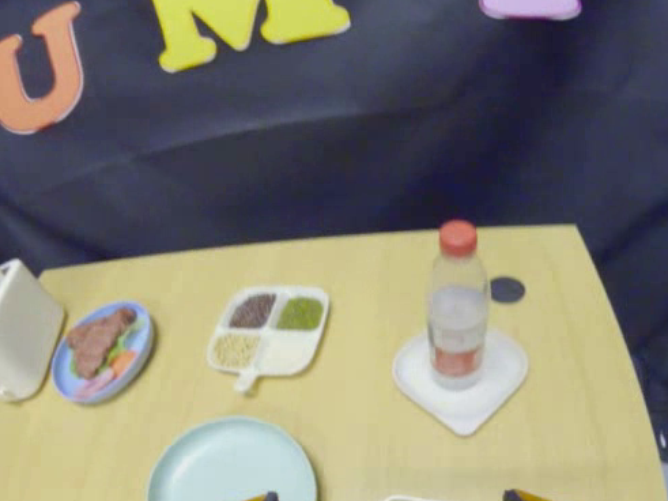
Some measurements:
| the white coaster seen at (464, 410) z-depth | 42 cm |
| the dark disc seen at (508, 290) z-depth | 58 cm |
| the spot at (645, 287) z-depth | 80 cm |
